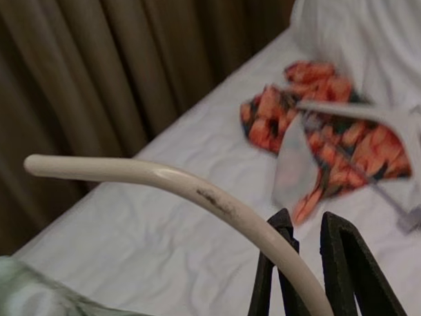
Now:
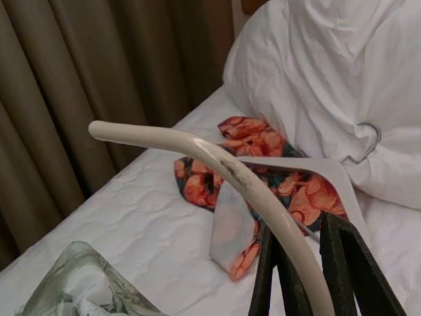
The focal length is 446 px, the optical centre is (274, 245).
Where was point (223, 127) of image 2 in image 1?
[288, 72]
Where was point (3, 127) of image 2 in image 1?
[74, 65]
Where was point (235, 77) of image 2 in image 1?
[303, 19]
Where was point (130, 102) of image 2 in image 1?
[193, 40]
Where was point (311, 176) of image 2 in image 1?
[377, 126]
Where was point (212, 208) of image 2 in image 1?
[276, 151]
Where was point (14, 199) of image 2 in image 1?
[84, 136]
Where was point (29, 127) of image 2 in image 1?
[98, 65]
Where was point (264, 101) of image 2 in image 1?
[333, 45]
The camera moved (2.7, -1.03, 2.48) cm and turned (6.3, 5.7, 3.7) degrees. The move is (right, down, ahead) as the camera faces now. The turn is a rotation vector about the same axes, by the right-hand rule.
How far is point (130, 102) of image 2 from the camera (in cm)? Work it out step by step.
In image 1: (193, 40)
Lens distortion: small
With the camera's turn undone = (193, 40) rotated by (-6.3, -5.7, -3.7) degrees = (139, 99)
Parallax in x = 139 - 130 = 9 px, too small to triangulate
Depth by eye ≈ 159.5 cm
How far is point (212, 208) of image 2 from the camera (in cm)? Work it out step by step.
In image 1: (276, 151)
Lens distortion: small
With the camera's turn undone = (276, 151) rotated by (-6.3, -5.7, -3.7) degrees = (227, 202)
Parallax in x = 227 - 212 = 15 px
Pixels from centre = 227 - 274 = -47 px
Depth = (focal length × move right - pixels from centre × move ahead) / parallax = (446 × 2.7 - (-47) × 2.48) / 15 = (1204.2 - (-116.56)) / 15 = 1320.76 / 15 = 88.1 cm
